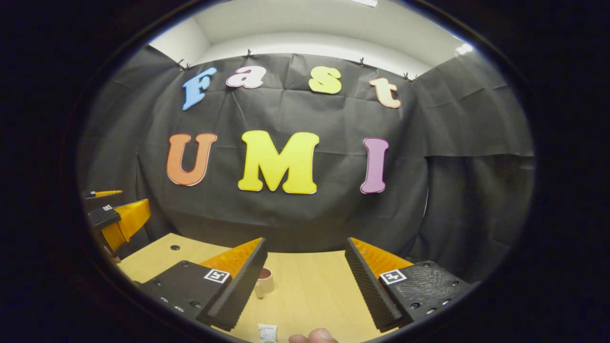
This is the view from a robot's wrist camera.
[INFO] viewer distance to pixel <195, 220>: 62.9 cm
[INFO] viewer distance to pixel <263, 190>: 64.7 cm
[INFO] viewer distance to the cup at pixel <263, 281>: 36.4 cm
